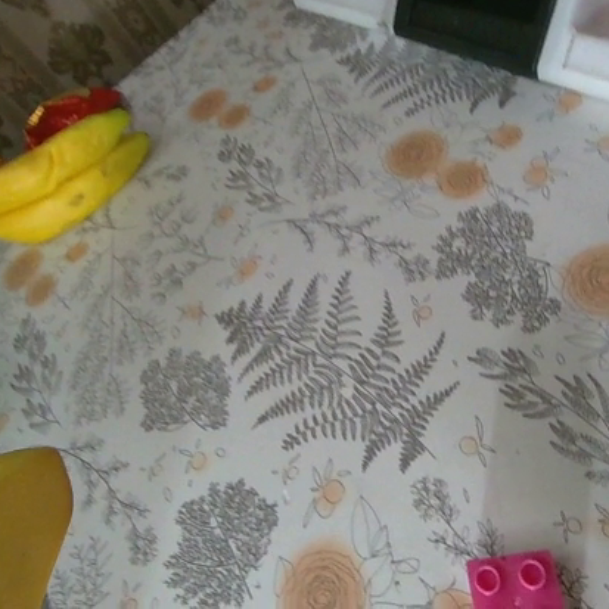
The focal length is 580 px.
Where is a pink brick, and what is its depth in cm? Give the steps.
Location: (516, 584)
Endpoints: (470, 587), (559, 578)
Size in the image = sqrt((559 - 470)^2 + (587 - 578)^2) = 89 px
True size ≈ 3.2 cm
Distance from the camera = focal length * true size / size in the image = 580 * 3.2 / 89 = 20.9 cm
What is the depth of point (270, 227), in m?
0.383
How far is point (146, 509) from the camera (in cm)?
30.0
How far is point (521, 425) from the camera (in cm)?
25.5
